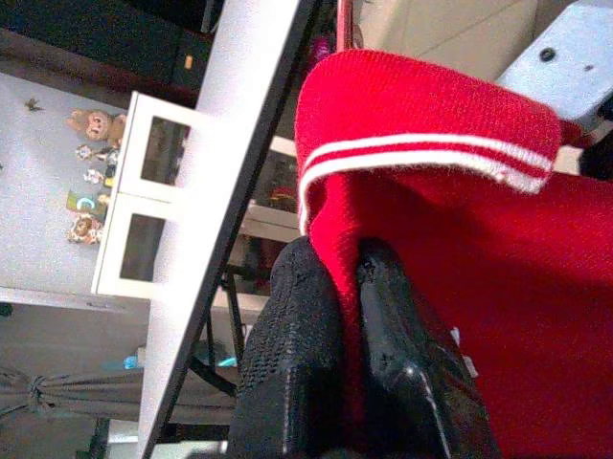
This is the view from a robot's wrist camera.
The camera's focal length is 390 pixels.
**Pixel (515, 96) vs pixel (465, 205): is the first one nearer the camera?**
yes

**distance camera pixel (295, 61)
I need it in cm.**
43.3 cm

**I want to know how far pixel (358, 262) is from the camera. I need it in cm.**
7.4 cm

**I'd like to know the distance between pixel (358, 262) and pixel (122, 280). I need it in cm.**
131.8 cm

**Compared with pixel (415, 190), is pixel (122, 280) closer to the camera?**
no

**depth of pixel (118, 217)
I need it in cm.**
123.6 cm

